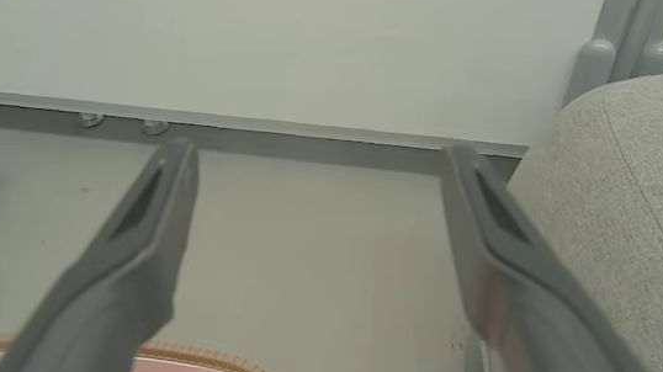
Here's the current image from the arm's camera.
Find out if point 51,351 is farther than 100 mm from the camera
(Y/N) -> N
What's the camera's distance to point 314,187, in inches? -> 32.3 in
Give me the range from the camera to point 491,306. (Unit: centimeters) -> 8.9 cm
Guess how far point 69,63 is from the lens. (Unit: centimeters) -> 76.7 cm
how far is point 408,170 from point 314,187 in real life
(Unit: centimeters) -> 13.8 cm
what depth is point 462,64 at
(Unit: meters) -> 0.716 m
